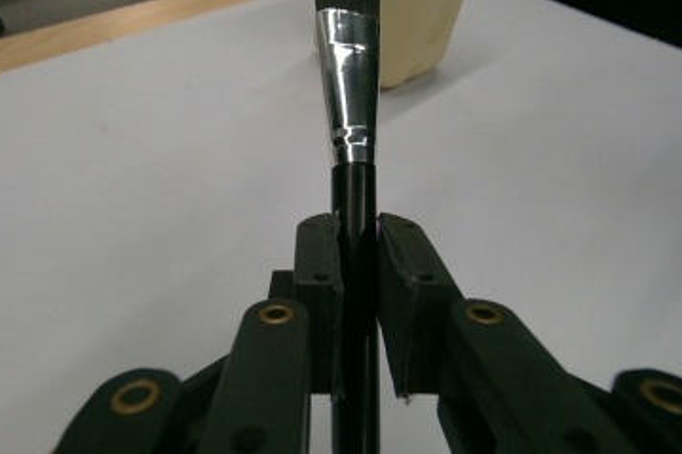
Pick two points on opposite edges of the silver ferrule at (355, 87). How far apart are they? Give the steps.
Real span ≈ 1.2 cm
Edges: (323, 87), (377, 87)
Span in pixels = 377 − 323 = 54 px
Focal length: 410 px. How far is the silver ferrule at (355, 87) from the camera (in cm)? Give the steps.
Depth = focal length × real span ÷ span in pixels = 410 × 1.2 ÷ 54 = 9.1 cm
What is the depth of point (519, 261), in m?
0.21
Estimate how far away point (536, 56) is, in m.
0.34
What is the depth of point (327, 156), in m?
0.25
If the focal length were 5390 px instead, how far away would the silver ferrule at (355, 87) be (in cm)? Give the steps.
Depth = focal length × real span ÷ span in pixels = 5390 × 1.2 ÷ 54 = 119.8 cm
